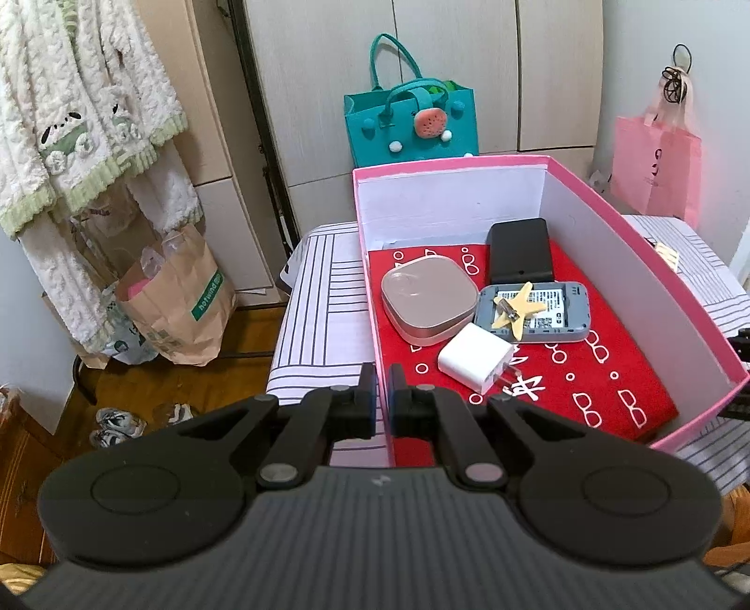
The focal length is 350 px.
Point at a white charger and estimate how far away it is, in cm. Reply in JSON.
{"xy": [473, 359], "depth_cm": 23.9}
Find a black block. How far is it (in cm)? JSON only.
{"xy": [518, 249], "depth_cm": 32.0}
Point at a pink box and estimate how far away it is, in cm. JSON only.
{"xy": [647, 263], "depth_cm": 19.7}
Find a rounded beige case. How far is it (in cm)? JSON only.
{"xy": [426, 301], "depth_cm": 27.9}
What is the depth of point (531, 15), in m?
0.69
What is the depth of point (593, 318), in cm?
25.4
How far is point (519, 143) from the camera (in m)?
0.96
